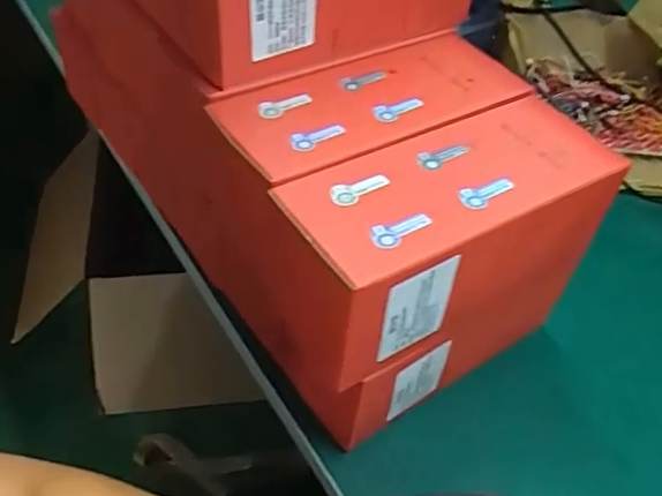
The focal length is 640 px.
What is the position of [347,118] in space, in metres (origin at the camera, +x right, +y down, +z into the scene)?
(0.009, -0.070, 0.348)

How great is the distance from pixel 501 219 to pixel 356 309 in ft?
0.28

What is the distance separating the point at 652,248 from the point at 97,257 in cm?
68.1

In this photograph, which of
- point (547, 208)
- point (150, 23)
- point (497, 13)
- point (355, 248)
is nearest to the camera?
point (355, 248)

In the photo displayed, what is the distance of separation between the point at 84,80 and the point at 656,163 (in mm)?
526

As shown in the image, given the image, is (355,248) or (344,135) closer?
(355,248)

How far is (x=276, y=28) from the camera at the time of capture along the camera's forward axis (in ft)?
1.14

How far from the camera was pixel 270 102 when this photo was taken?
35.5cm

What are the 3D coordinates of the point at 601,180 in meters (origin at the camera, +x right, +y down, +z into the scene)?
(0.141, -0.035, 0.334)

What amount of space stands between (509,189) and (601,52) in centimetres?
43.2

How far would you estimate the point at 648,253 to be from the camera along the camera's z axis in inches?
20.68

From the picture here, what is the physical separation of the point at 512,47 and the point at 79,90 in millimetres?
413

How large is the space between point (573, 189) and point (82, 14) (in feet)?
1.34

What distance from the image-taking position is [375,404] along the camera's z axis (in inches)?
14.28

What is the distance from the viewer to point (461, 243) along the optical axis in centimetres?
29.4

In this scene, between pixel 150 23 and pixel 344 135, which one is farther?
pixel 150 23

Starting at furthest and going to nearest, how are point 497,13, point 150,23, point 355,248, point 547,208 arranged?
1. point 497,13
2. point 150,23
3. point 547,208
4. point 355,248

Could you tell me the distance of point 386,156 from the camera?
1.098ft

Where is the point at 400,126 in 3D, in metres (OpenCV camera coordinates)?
(0.038, -0.066, 0.349)

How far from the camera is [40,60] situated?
1.41 meters

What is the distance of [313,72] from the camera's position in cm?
37.8

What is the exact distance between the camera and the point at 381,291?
28.0cm
